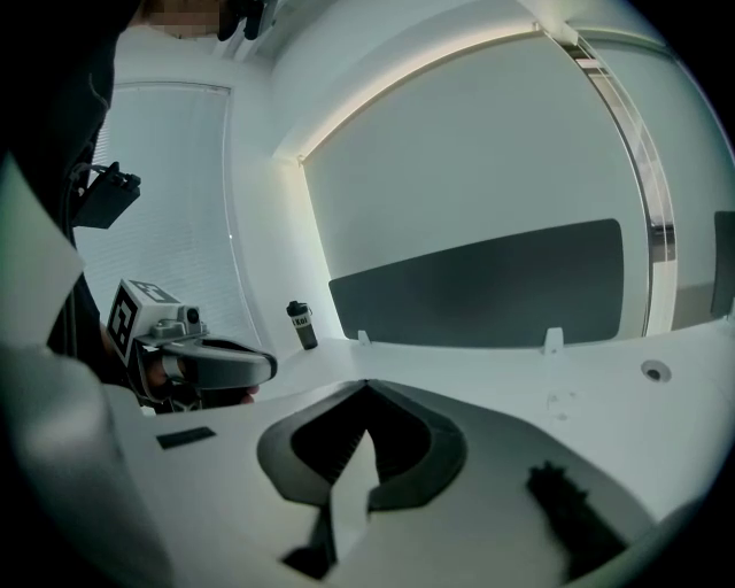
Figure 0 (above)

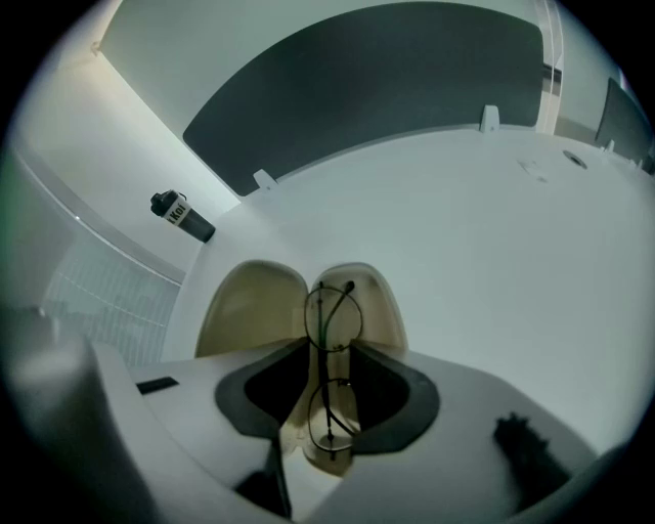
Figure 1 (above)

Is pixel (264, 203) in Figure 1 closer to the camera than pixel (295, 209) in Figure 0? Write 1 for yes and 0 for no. 1
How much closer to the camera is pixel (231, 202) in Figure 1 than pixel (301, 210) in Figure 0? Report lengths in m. 0.308 metres
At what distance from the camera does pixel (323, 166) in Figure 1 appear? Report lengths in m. 0.329 metres
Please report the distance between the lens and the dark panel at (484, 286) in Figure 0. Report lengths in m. 0.338 metres
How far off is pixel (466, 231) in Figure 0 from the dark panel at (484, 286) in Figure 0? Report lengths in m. 0.210 metres
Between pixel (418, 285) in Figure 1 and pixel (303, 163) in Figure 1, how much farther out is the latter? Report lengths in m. 0.192 metres
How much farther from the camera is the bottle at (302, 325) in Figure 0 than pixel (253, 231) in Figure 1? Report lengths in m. 0.376 metres
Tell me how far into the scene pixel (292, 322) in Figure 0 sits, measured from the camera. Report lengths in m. 0.762 metres
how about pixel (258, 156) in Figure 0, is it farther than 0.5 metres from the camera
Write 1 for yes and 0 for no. 1
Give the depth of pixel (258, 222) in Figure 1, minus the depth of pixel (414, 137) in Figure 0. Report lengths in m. -0.127 metres
